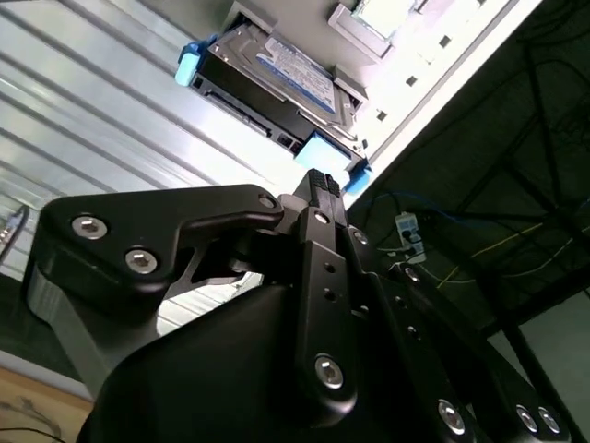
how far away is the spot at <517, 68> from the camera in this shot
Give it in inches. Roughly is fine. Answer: 42 inches.
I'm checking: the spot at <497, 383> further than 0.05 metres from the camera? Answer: Yes.
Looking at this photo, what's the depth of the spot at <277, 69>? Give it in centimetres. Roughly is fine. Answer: 22 centimetres.
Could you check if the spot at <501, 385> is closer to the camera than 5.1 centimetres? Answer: No.
